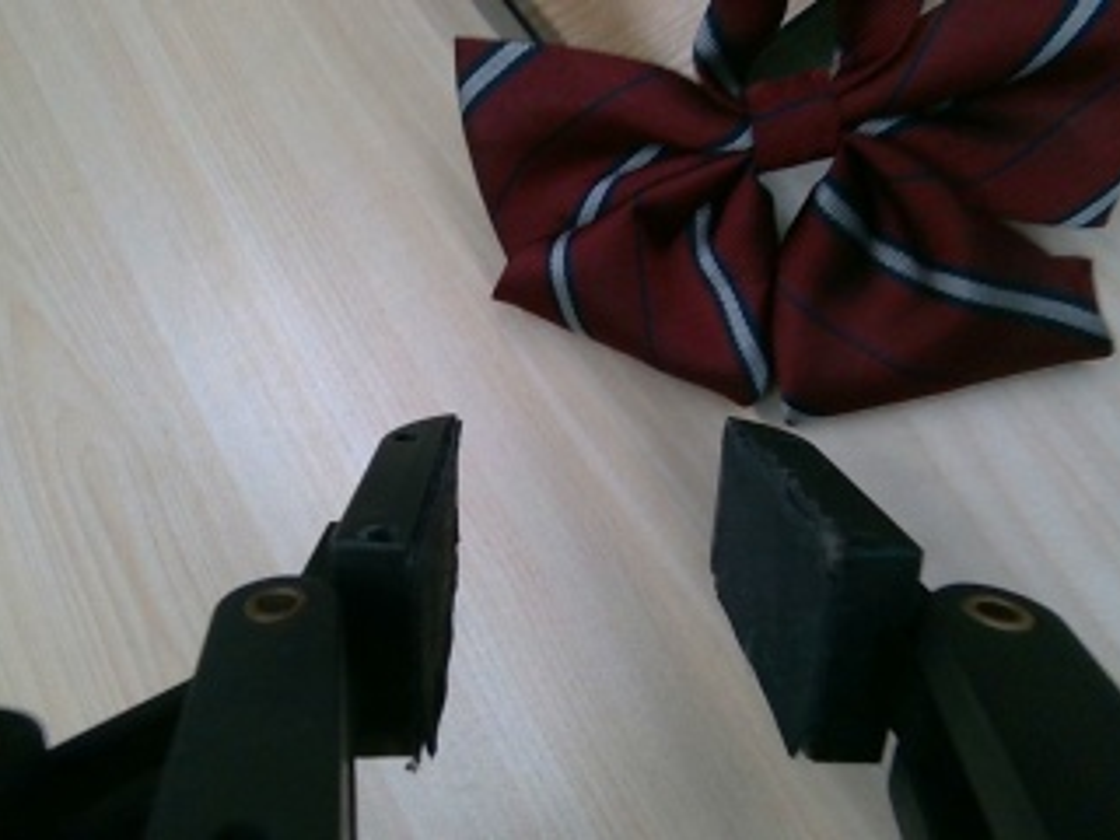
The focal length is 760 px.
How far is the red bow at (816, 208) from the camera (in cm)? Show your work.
Actual size ≈ 12.4 cm
Edges: (488, 208), (1111, 208)
Size in the image = 1111 - 488 = 623 px
Distance = focal length * actual size / size in the image = 760 * 12.4 / 623 = 15.1 cm
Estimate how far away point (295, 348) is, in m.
0.202
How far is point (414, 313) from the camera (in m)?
0.196
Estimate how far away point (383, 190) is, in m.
0.202
